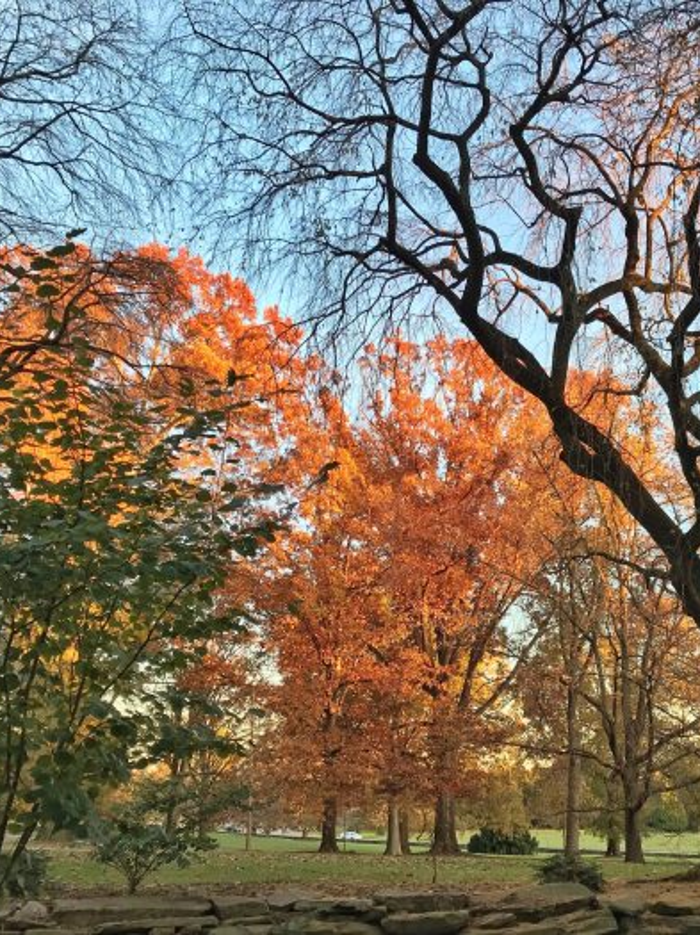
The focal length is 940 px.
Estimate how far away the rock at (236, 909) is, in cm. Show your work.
Edge pixels: (211, 908), (268, 908)
Physical size ≈ 38.2 cm
Size in the image = 268 - 211 = 57 px
Depth = focal length * physical size / size in the image = 940 * 38.2 / 57 = 630.0 cm
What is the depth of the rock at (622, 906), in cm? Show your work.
Edge pixels: (600, 905), (645, 903)
Physical size ≈ 29.0 cm
Size in the image = sqrt((645 - 600)^2 + (905 - 903)^2) = 45 px
Depth = focal length * physical size / size in the image = 940 * 29.0 / 45 = 605.8 cm
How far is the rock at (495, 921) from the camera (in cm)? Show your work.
Edge pixels: (464, 930), (520, 921)
Physical size ≈ 36.5 cm
Size in the image = sqrt((520 - 464)^2 + (930 - 921)^2) = 57 px
Depth = focal length * physical size / size in the image = 940 * 36.5 / 57 = 601.9 cm
